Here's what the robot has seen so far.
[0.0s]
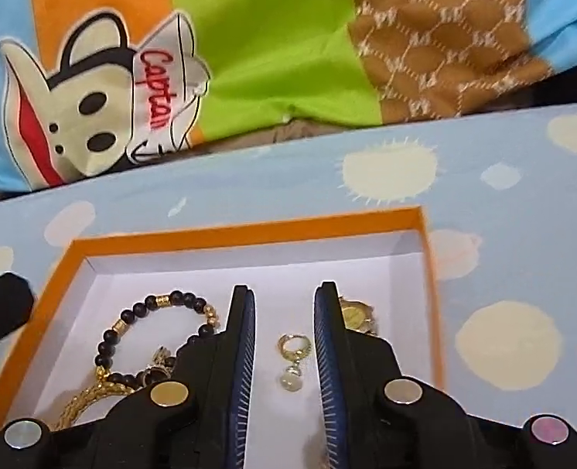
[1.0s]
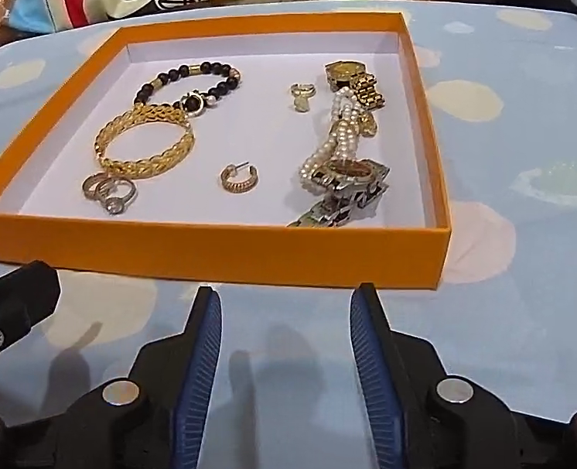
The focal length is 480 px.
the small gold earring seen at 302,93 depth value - 28 centimetres
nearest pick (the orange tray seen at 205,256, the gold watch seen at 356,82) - the orange tray
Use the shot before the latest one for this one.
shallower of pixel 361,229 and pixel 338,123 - pixel 361,229
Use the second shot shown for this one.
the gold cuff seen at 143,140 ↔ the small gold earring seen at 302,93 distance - 10 centimetres
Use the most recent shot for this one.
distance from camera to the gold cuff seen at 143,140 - 27 centimetres
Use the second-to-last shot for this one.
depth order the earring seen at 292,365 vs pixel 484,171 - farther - pixel 484,171
